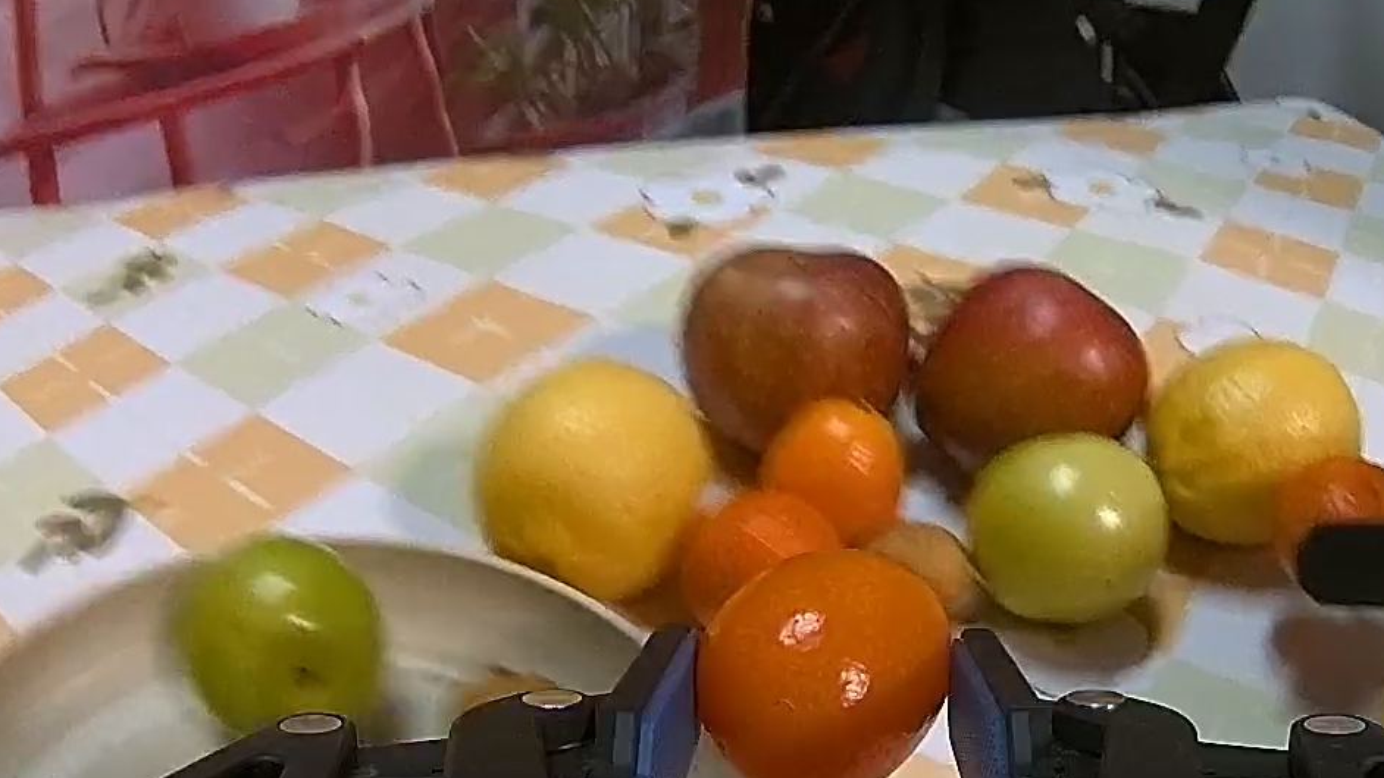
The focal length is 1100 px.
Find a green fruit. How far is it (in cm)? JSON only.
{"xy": [1064, 510], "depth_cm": 24.4}
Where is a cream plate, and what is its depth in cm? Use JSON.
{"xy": [85, 708], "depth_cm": 20.3}
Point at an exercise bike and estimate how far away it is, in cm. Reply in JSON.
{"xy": [869, 25], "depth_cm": 140.0}
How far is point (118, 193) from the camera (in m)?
0.758
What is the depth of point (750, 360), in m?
0.285
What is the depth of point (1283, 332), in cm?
38.9
